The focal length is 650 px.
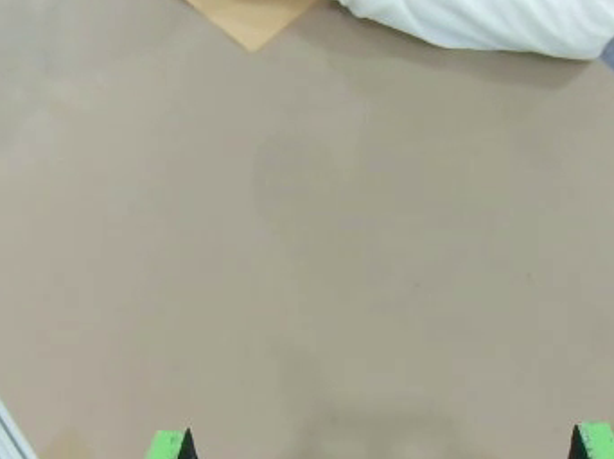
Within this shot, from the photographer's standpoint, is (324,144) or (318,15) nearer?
(324,144)

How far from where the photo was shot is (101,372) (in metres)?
0.492

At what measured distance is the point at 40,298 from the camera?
51.8 centimetres

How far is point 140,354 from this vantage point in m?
0.494

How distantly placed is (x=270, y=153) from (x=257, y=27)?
0.435 feet

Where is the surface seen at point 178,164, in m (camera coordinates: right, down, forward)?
(-0.109, -0.056, 0.547)

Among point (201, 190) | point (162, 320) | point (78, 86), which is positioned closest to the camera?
point (162, 320)

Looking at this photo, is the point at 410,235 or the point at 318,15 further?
the point at 318,15

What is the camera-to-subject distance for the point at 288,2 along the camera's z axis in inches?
23.40

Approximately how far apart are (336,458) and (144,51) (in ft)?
1.316

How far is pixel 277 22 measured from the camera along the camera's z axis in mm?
588

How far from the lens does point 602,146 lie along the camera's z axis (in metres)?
0.520

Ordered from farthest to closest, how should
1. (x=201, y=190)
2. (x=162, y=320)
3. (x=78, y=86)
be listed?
(x=78, y=86) → (x=201, y=190) → (x=162, y=320)

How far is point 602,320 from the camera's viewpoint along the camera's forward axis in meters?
0.469

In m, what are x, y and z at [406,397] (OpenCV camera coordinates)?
(0.072, 0.123, 0.465)

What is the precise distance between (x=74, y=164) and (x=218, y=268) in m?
0.170

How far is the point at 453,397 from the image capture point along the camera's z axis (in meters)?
0.461

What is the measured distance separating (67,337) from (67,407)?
5.6 centimetres

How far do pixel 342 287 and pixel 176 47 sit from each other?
0.278 m

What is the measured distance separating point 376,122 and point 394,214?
0.084 metres

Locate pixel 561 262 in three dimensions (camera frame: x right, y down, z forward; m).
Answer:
(0.200, 0.025, 0.488)

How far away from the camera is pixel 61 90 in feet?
1.925
